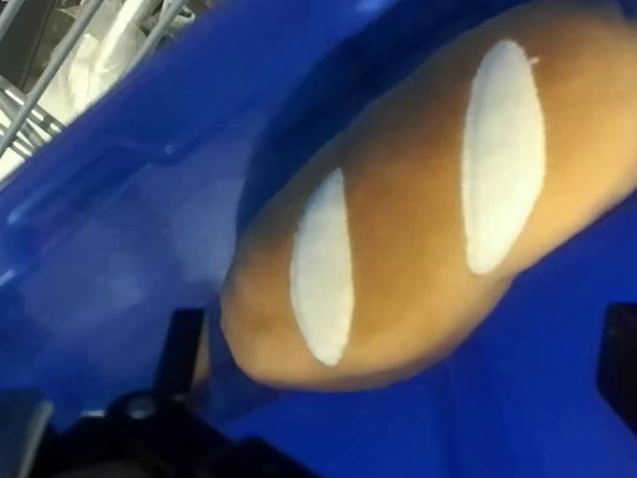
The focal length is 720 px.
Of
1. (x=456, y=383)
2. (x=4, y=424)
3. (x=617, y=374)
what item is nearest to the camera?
(x=4, y=424)

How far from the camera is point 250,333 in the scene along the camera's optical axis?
7.85 inches

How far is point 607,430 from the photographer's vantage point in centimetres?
19.3

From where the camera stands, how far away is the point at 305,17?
99 mm

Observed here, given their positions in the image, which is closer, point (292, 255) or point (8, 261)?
point (8, 261)

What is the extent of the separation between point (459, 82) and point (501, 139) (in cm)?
1.7

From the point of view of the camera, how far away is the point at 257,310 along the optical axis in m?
0.197

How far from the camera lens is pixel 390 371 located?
0.658 ft

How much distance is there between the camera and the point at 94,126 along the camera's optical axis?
0.344ft

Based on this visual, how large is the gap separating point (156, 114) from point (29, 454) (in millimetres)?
52

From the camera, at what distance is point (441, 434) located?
0.220m

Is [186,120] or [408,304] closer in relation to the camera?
[186,120]

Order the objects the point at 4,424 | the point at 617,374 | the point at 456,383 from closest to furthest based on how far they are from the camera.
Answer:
the point at 4,424 < the point at 617,374 < the point at 456,383

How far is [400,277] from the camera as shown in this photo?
181 mm

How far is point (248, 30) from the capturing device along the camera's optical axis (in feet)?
0.327

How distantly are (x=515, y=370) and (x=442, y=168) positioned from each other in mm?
76

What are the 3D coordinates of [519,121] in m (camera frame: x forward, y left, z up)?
(0.169, -0.046, 0.027)

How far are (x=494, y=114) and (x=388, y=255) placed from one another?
0.041m

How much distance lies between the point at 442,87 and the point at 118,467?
115 millimetres

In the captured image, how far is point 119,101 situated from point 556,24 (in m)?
0.113

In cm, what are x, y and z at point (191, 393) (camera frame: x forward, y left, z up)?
(12.5, 2.2, -2.7)

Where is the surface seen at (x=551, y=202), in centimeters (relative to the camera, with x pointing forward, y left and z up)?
(17.3, -5.4, 0.8)

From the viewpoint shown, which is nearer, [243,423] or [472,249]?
[472,249]
